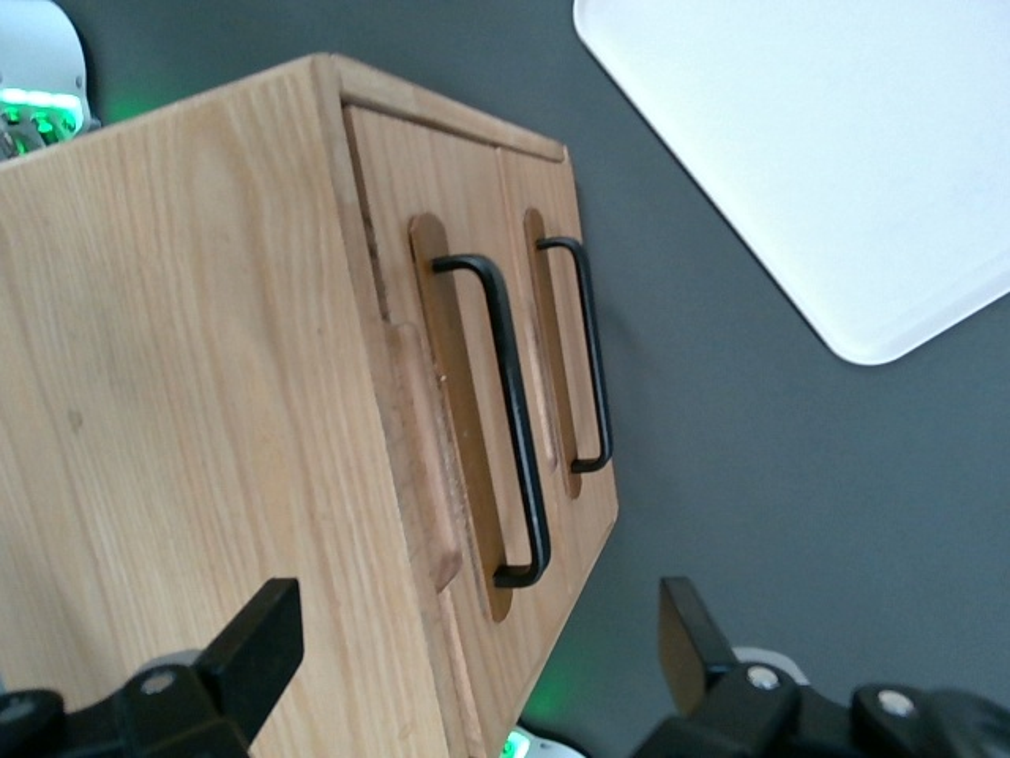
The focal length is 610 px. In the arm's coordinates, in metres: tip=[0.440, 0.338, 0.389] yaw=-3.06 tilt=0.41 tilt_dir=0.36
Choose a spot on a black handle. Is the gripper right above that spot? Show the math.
Black handle: at (510, 575)
Spot straight below the gripper: (687, 333)
Error right in the picture ≈ -0.049 m
Error up in the picture ≈ -0.082 m
Picture right, in the arm's axes = (cos(yaw), sin(yaw)) = (cos(-3.06), sin(-3.06)) = (-0.997, -0.082)
Picture up, in the arm's axes = (-sin(yaw), cos(yaw)) = (0.082, -0.997)
Move = error right * picture right + error up * picture up = -0.049 * (-0.997, -0.082) + (-0.082) * (0.082, -0.997) = (0.042, 0.086) m
New position = tip + move = (0.440, 0.338) + (0.042, 0.086) = (0.482, 0.424) m
Distance to move = sqrt(0.042^2 + 0.086^2) = 0.096 m
Lined up (within 0.02 m)? 0.096 >= 0.02, so no
